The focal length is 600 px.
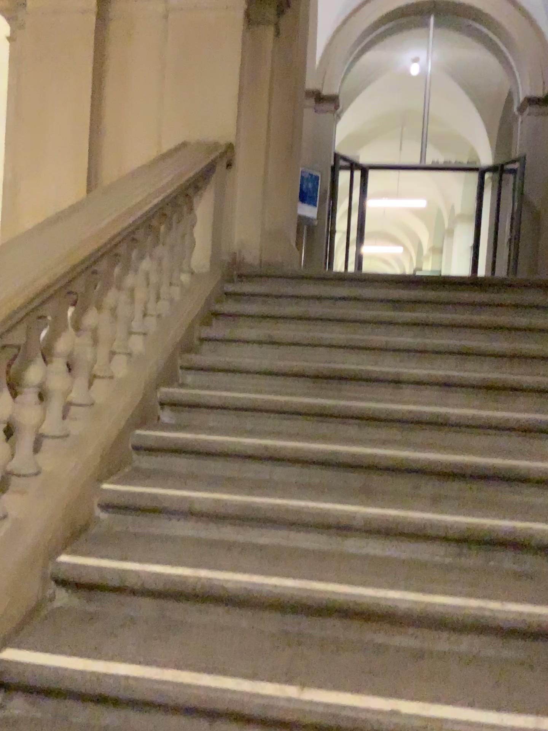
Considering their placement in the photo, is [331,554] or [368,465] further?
[368,465]

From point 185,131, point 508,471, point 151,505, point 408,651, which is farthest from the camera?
point 185,131

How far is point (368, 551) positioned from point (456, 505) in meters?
0.40

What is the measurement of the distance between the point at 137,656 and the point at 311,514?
77 cm

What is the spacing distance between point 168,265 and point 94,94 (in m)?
1.97

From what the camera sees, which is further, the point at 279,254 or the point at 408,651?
the point at 279,254

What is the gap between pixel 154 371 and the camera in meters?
2.91

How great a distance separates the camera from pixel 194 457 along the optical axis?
101 inches

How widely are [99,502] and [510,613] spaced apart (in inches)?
57.3

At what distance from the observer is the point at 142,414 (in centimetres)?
276

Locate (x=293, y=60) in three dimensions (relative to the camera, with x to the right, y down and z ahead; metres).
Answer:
(0.14, -2.29, 4.55)

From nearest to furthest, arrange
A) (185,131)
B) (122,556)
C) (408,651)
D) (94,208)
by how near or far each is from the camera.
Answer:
(408,651)
(122,556)
(94,208)
(185,131)

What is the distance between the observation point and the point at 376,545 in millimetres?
2121

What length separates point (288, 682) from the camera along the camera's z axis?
1.59 m

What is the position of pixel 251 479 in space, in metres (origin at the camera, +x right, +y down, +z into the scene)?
(-0.10, 0.46, 2.41)

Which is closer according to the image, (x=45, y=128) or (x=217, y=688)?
(x=217, y=688)

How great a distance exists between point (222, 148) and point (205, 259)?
2.61 feet

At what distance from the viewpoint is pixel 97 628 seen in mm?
1812

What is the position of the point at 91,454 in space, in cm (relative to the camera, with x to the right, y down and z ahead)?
(-69, 34, 225)

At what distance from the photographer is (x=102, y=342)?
2.61 meters

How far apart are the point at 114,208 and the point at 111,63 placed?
2392 mm

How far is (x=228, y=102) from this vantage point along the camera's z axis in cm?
427

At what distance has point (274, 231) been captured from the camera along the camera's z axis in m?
4.53
